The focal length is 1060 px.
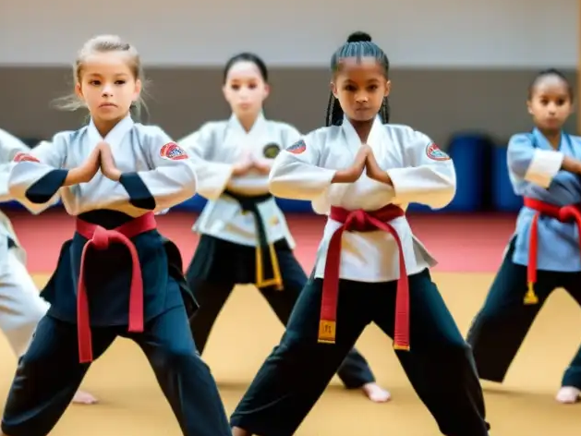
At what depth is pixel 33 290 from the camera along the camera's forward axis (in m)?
3.68

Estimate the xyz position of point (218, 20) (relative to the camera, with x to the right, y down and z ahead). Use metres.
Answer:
(-0.76, -2.09, 11.18)

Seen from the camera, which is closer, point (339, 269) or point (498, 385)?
point (339, 269)

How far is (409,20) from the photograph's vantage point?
11170mm

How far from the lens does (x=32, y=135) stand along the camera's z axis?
1136 cm

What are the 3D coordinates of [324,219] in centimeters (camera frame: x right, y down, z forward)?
(33, 1, 1034)

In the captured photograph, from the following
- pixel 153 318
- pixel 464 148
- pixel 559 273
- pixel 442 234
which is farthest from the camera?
pixel 464 148

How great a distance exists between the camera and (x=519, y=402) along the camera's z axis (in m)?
3.78

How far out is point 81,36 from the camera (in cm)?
1121

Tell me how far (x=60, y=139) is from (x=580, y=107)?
877 cm

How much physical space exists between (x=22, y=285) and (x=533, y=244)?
1.78 m

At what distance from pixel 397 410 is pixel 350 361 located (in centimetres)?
33

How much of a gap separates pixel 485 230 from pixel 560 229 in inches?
229

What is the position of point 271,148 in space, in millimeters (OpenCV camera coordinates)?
(-79, -285, 4308)

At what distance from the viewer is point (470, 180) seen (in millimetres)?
10954

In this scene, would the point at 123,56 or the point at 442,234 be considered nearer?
the point at 123,56

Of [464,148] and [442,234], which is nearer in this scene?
[442,234]

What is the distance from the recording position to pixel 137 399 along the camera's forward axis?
12.6 ft

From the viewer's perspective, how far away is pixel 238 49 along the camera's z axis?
11.2 meters

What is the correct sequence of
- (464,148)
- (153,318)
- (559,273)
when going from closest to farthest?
(153,318), (559,273), (464,148)

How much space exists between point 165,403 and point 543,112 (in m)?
1.70

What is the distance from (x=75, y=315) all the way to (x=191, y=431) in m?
0.45

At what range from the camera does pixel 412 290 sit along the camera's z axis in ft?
9.82
